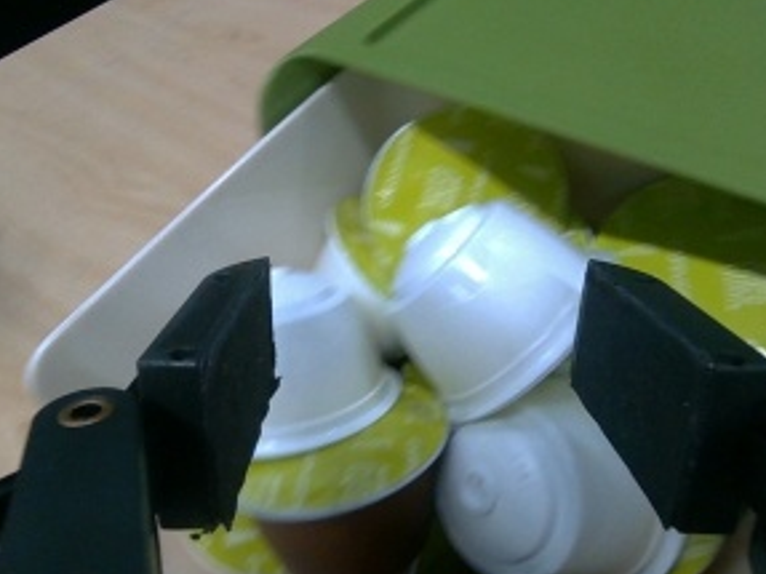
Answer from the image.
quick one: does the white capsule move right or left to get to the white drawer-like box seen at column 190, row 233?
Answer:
left
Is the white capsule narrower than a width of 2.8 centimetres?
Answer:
nope
